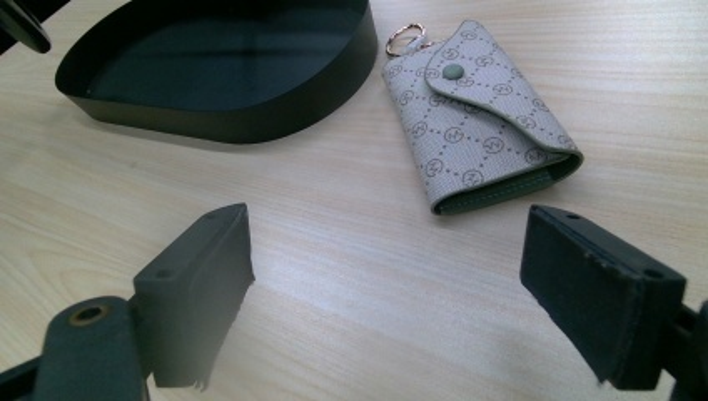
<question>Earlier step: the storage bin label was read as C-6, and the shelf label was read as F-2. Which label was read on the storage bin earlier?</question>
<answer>C-6.</answer>
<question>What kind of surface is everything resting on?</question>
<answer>A light wood-grain tabletop.</answer>
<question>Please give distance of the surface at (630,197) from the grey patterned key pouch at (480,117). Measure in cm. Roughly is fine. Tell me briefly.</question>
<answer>Best guess: 7 centimeters.</answer>
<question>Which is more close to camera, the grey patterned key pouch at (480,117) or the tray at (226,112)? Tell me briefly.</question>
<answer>Going with the grey patterned key pouch.</answer>
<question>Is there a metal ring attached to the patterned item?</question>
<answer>Yes, there is.</answer>
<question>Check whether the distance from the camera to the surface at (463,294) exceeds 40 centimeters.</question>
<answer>No.</answer>
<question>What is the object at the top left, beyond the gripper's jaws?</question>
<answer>It is a black tray with a rounded edge and low sides.</answer>
